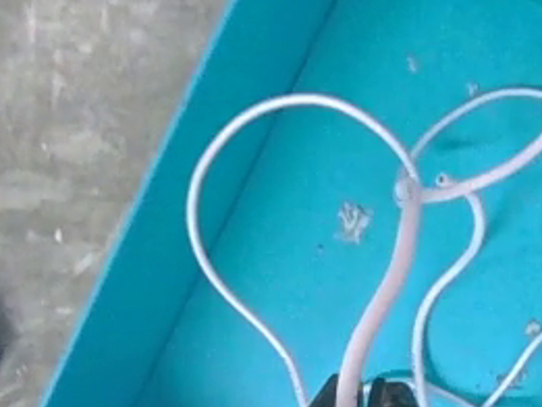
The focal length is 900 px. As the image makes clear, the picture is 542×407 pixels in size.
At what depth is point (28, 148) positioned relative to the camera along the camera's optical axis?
0.964ft

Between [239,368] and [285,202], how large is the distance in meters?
0.050

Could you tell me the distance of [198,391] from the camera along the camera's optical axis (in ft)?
0.881

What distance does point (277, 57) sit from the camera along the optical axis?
23.5cm

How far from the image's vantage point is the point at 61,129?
289 mm

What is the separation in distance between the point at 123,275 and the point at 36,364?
3.48 inches

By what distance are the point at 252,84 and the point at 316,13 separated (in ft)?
0.098

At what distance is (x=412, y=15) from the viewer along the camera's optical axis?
9.57 inches

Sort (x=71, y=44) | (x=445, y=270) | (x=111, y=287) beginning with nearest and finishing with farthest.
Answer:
(x=111, y=287), (x=445, y=270), (x=71, y=44)

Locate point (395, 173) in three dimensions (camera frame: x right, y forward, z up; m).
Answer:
(0.034, 0.245, 0.008)

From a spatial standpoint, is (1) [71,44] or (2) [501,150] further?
(1) [71,44]

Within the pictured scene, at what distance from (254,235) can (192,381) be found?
48mm

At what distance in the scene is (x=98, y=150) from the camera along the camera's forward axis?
0.284 metres

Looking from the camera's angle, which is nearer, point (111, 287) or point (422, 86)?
point (111, 287)

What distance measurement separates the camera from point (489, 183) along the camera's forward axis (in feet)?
0.769

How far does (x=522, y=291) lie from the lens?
231 millimetres

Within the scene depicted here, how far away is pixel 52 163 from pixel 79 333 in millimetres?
88

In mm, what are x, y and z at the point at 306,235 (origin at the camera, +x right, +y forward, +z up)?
(11, 255, -9)

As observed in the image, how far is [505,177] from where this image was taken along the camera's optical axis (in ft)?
0.764

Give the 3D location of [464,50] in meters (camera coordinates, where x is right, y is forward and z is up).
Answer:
(0.051, 0.237, 0.040)

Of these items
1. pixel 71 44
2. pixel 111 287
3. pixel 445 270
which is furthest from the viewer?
pixel 71 44

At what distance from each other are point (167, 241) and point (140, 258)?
0.036 feet
